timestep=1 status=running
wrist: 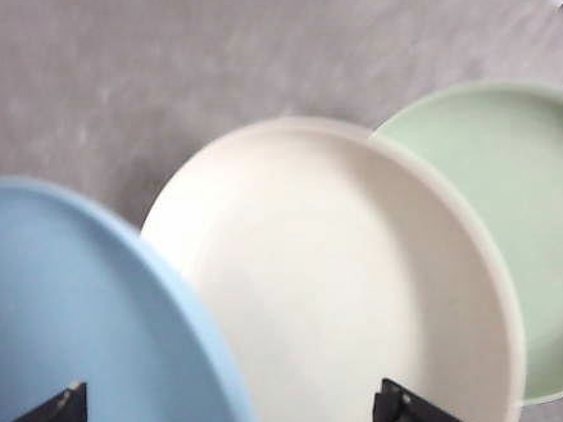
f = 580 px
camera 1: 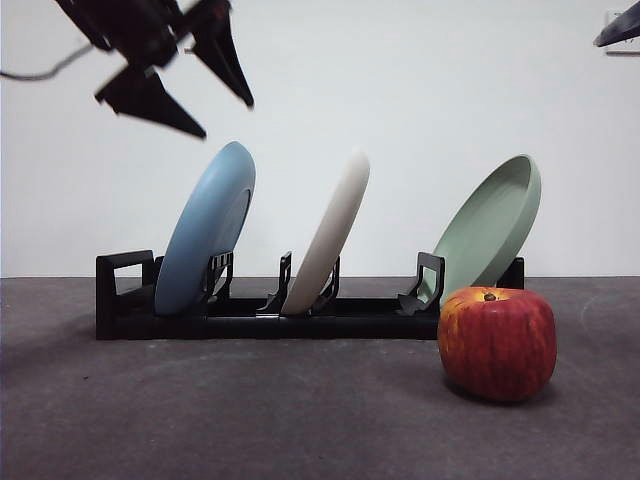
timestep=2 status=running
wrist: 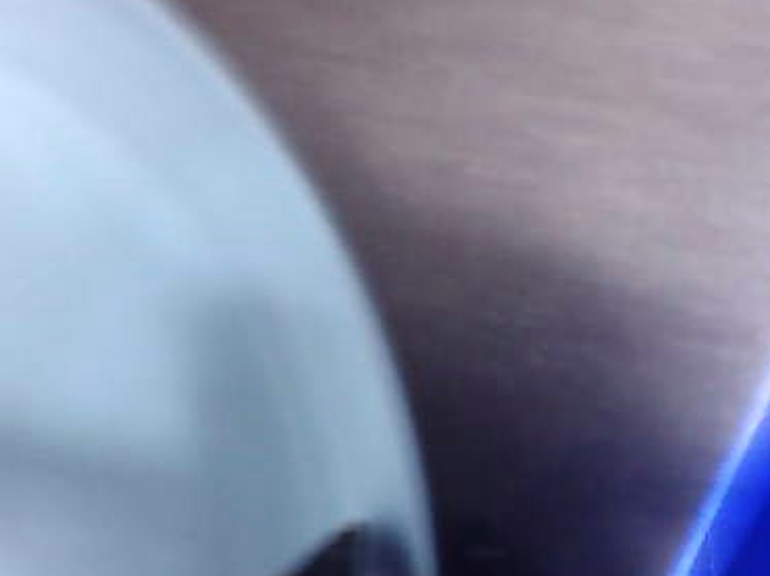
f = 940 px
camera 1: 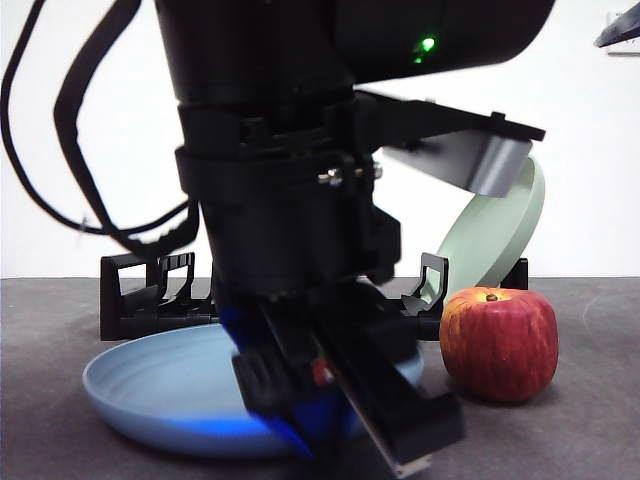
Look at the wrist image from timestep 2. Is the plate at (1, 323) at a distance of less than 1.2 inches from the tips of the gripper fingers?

No.

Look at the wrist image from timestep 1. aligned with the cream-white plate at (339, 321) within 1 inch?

No.

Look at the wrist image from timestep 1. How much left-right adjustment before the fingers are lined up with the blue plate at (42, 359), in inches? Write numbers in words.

Left by three inches.

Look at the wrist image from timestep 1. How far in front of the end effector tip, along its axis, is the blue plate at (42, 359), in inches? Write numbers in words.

Three inches.

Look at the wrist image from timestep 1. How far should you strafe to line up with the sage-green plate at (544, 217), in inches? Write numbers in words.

Right by eight inches.

